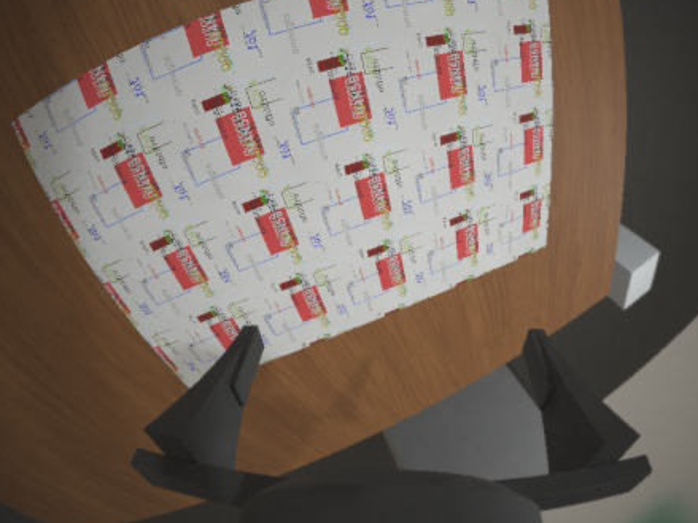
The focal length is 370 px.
depth of the spot at (409, 244)
Its depth is about 9.1 in.
Please report the distance between the lens and the spot at (523, 69).
7.2 in or so.
Which is the more distant of the spot at (581, 255) and the spot at (183, 224)?
The more distant is the spot at (581, 255).
For the spot at (676, 174) and the spot at (581, 182), which is farther from the camera?
The spot at (676, 174) is the more distant one.
